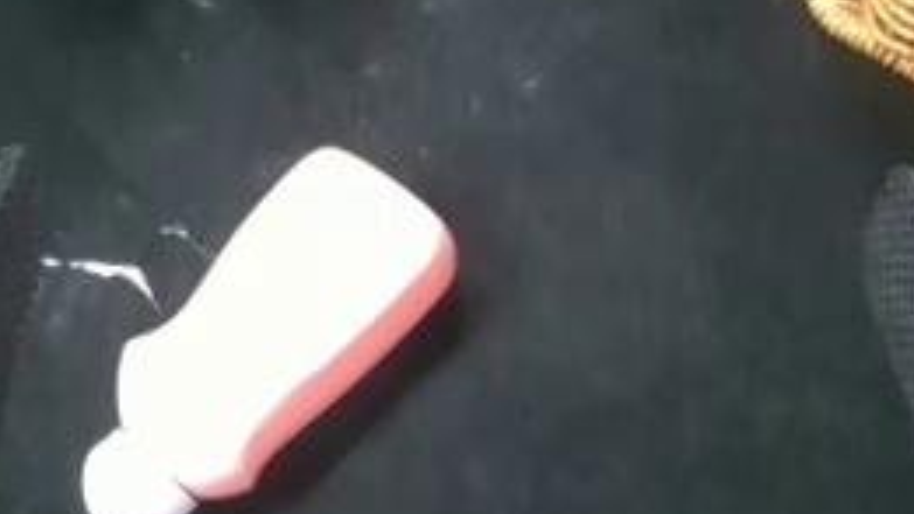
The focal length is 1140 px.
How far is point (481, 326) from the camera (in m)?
0.31
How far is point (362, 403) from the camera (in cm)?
30.5
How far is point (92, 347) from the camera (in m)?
0.33
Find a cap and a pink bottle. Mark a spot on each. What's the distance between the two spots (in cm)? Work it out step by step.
Cap: pixel (138, 501), depth ≈ 28.5 cm
Pink bottle: pixel (330, 274), depth ≈ 29.6 cm
Difference in the image plane ≈ 7.4 cm
Depth difference = 29.6 - 28.5 = 1.1 cm
Straight-line distance = √(difference in the image plane² + depth difference²) = √(7.4² + 1.1²) = 7.5 cm
